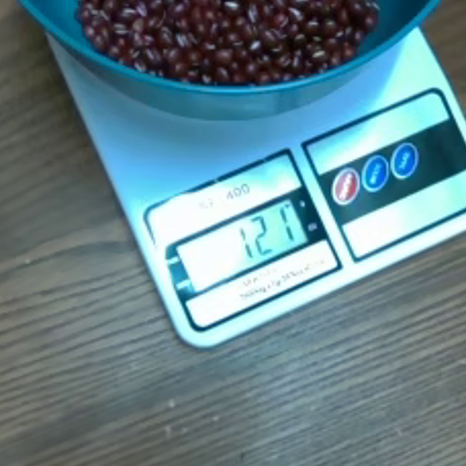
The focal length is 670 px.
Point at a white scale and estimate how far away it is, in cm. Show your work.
Location: (278, 205)
Opposite edges: (119, 199), (435, 60)
Span in pixels = sqrt((435 - 119)^2 + (199 - 60)^2) = 345 px
Real span: about 15.1 cm
Depth = focal length * real span / span in pixels = 670 * 15.1 / 345 = 29.3 cm
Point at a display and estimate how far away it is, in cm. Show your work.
Location: (248, 242)
Opposite edges: (186, 269), (298, 219)
Span in pixels = sqrt((298 - 186)^2 + (269 - 219)^2) = 123 px
Real span: about 5.1 cm
Depth = focal length * real span / span in pixels = 670 * 5.1 / 123 = 27.8 cm
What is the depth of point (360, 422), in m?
0.285
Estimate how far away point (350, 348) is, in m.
0.291
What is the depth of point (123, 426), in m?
0.279
